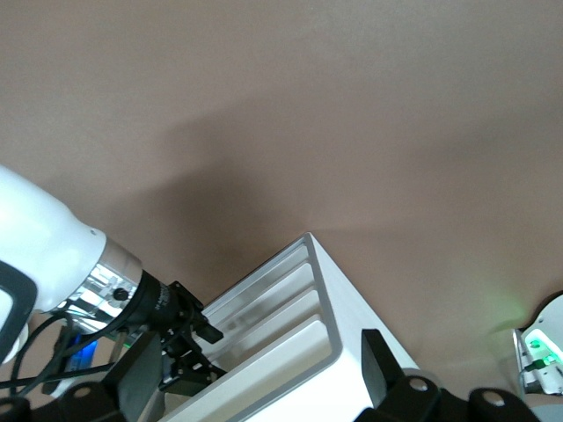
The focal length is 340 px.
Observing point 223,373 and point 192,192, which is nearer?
point 223,373

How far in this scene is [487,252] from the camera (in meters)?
0.568

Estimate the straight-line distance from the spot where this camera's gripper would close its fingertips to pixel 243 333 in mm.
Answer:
296

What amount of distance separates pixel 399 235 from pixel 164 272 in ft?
1.294

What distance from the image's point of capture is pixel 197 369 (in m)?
0.388

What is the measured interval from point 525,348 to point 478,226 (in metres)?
0.265

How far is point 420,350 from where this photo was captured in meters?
0.632

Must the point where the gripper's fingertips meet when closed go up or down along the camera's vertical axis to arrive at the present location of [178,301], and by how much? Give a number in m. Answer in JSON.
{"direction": "down", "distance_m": 0.043}

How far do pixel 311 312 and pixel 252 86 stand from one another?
314mm

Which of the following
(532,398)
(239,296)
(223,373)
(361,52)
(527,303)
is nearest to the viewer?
(223,373)

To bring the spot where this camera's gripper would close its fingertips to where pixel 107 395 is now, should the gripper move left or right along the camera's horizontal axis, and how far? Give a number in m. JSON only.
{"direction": "left", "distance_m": 0.044}

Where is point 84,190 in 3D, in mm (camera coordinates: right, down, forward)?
(-307, -34, 520)

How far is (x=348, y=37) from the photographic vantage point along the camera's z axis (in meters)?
0.458

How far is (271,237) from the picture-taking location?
0.551m

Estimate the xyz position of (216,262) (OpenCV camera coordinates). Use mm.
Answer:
(-110, 83, 563)

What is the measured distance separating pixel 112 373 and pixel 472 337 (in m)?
0.677

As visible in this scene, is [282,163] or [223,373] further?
[282,163]

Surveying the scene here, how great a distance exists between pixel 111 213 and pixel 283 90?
0.326 m

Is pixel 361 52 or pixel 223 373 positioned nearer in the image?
pixel 223 373

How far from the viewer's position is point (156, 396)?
1.384 feet

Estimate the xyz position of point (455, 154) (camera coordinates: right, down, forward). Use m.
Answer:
(0.260, -0.088, 0.512)

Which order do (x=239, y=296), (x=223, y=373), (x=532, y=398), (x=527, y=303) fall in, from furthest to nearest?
(x=532, y=398)
(x=527, y=303)
(x=239, y=296)
(x=223, y=373)

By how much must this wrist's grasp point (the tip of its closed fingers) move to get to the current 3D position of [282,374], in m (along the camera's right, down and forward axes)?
(0.010, 0.102, 0.173)

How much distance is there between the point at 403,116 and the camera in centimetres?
49.3

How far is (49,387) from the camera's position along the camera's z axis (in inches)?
12.72

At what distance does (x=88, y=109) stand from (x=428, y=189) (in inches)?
20.47

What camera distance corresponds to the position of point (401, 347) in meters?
0.595
